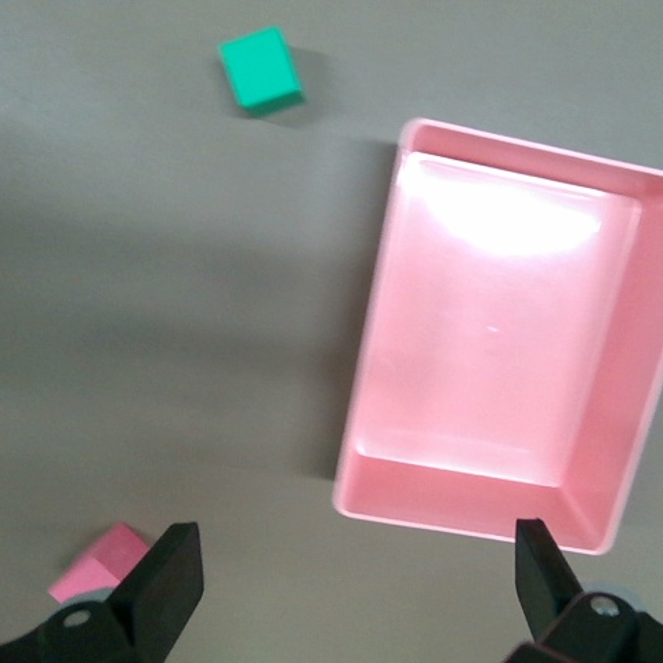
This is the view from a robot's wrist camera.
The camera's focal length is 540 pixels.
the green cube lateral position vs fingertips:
Left 9.0 centimeters.
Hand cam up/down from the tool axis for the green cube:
Up.
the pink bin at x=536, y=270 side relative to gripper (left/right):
Right.
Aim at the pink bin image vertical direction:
Up.
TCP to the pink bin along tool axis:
35.1 centimeters.
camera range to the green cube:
42.0 centimeters.
